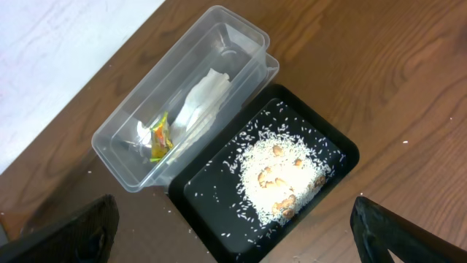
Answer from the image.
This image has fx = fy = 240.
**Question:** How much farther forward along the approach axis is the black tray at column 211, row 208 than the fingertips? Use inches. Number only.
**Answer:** 9.7

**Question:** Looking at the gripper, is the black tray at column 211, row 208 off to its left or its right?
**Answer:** left

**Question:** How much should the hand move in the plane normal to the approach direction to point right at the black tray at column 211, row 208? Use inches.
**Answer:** left by 1.4; down by 8.8

